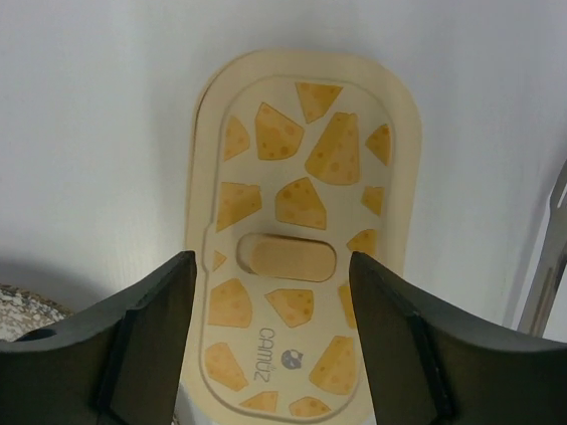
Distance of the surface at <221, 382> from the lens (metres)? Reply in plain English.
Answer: Estimated at 0.194 meters.
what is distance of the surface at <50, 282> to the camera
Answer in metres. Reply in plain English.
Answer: The camera is 0.235 meters from the surface at <50, 282>.
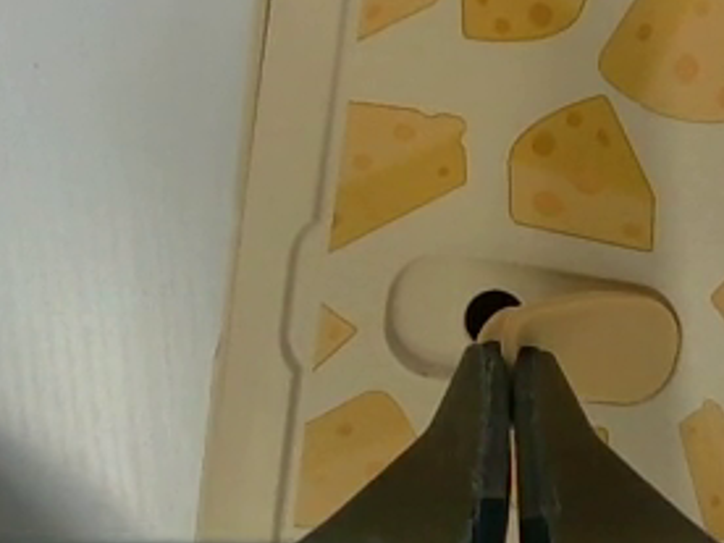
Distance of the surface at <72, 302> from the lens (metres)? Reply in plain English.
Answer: Estimated at 0.219 meters.
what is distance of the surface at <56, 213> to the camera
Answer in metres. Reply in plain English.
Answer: The camera is 0.217 meters from the surface at <56, 213>.
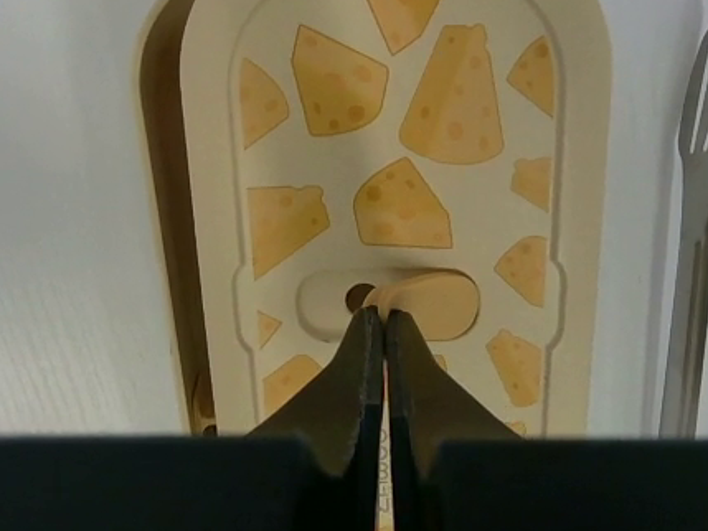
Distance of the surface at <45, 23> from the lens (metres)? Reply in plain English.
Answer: Estimated at 0.203 meters.
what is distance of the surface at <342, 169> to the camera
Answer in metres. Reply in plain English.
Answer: The camera is 0.146 meters from the surface at <342, 169>.
